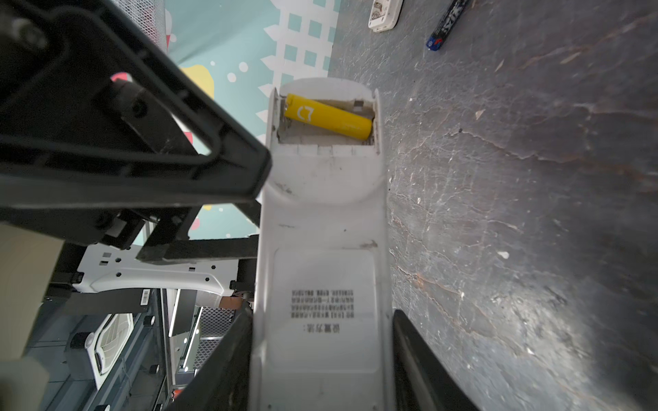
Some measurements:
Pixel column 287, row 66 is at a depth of 22.9 in.
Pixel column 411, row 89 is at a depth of 8.1 in.
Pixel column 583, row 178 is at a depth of 3.5 in.
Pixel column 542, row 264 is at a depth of 3.9 in.
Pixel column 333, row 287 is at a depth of 3.5 in.
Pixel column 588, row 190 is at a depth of 3.5 in.
